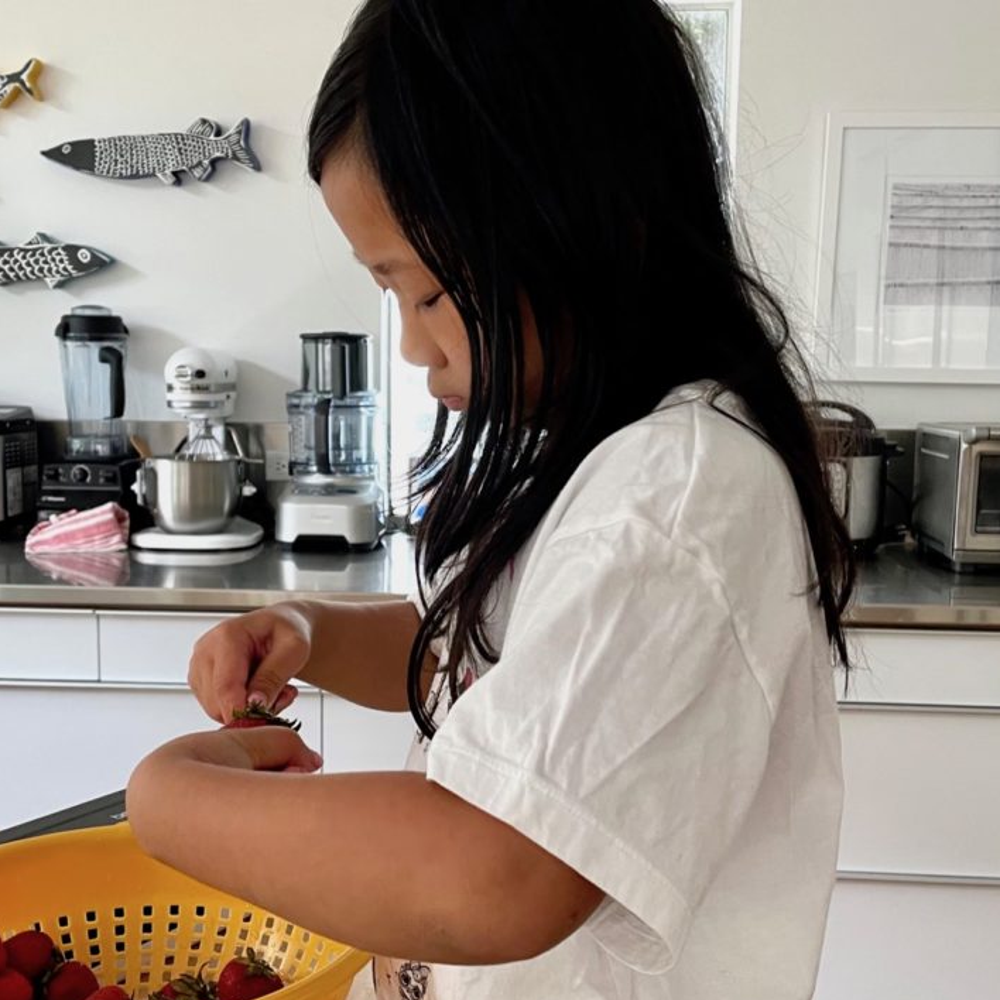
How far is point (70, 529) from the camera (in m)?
2.414
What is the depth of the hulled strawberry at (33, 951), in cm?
71.9
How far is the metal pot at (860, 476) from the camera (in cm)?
232.8
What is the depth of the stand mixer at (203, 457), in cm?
243.2
